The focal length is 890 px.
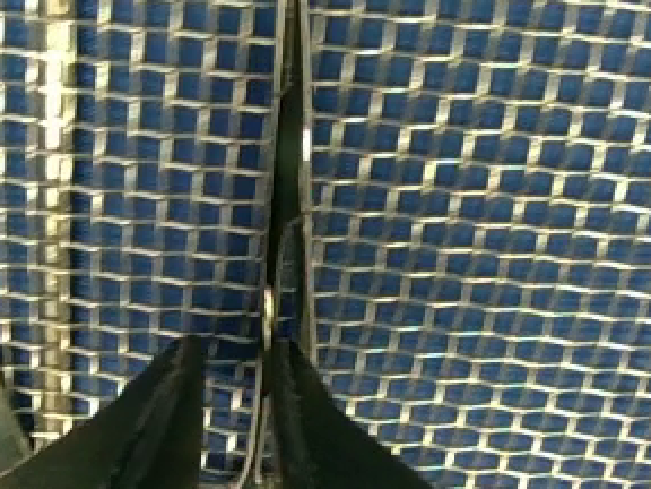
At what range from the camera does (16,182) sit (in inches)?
5.30

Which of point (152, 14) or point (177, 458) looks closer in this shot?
point (177, 458)

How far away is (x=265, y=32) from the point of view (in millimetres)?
127

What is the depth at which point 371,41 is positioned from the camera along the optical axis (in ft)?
0.423

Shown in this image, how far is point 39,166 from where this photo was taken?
134 millimetres

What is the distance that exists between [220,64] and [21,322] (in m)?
0.056

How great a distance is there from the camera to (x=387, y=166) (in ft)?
0.454

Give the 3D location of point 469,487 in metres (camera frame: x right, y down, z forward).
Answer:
(0.027, 0.046, 0.171)

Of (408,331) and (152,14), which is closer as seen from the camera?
(152,14)

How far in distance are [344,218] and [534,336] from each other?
4.1 centimetres

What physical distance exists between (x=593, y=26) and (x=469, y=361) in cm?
5.9

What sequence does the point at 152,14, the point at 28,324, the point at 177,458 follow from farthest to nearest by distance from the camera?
the point at 28,324, the point at 152,14, the point at 177,458

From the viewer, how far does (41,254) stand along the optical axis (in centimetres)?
14.1

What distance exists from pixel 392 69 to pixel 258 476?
81 millimetres

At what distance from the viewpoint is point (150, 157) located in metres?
0.135

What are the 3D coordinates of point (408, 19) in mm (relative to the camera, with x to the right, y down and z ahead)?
(12, -32, 127)

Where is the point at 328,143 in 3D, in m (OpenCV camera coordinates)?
(0.000, -0.015, 0.136)

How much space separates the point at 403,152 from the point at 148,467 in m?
0.068

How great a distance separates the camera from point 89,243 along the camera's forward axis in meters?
0.141

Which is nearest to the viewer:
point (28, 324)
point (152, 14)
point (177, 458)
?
point (177, 458)

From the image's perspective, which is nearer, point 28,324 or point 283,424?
point 283,424

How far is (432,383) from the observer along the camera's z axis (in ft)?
0.519
